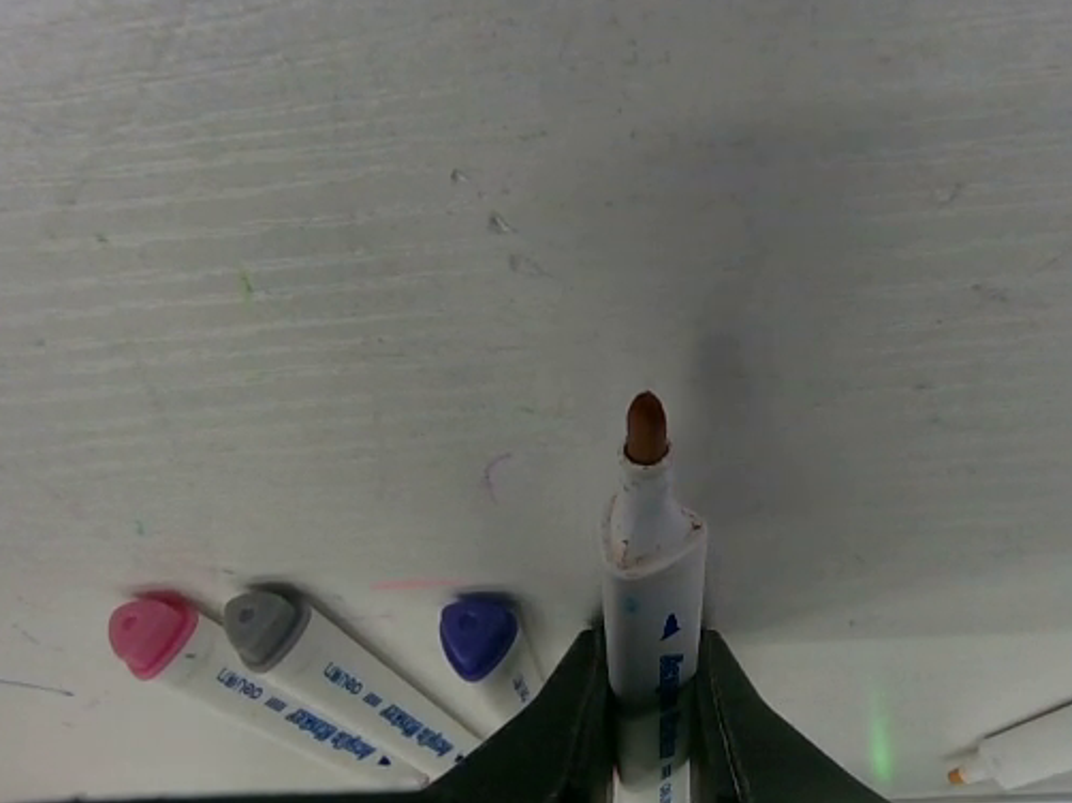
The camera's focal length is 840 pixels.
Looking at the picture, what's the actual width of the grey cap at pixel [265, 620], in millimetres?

Roughly 12 mm.

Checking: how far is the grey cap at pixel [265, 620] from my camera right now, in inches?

I'd say 5.1 in.

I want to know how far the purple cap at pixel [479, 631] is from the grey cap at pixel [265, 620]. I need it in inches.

1.3 in

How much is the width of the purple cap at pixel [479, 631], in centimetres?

I'd say 1.2 cm.

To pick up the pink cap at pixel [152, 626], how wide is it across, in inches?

0.5 in wide.

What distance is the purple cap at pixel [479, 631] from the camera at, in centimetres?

Estimated at 13.5 cm.

